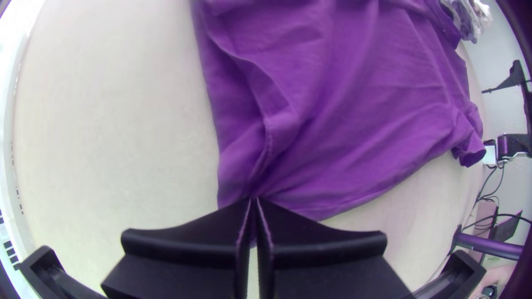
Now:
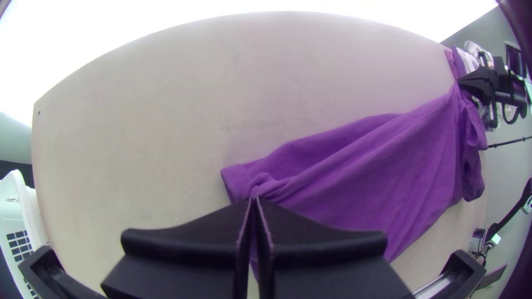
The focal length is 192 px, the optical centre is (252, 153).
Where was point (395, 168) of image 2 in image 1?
out of view
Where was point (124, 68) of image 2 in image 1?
out of view
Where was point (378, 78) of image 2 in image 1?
out of view
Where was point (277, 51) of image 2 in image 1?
out of view
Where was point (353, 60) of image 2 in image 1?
out of view
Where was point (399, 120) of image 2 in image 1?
out of view
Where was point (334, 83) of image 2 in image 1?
out of view
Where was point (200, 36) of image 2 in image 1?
out of view
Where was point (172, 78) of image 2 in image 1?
out of view
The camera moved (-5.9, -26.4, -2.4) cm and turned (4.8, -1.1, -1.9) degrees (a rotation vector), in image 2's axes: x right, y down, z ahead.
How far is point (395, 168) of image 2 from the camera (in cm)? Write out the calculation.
Same point in image 1: out of view, so can't triangulate
Depth by eye ≈ 16.5 cm
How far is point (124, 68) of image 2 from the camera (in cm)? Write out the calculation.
Same point in image 1: out of view, so can't triangulate
Depth by eye ≈ 15.7 cm
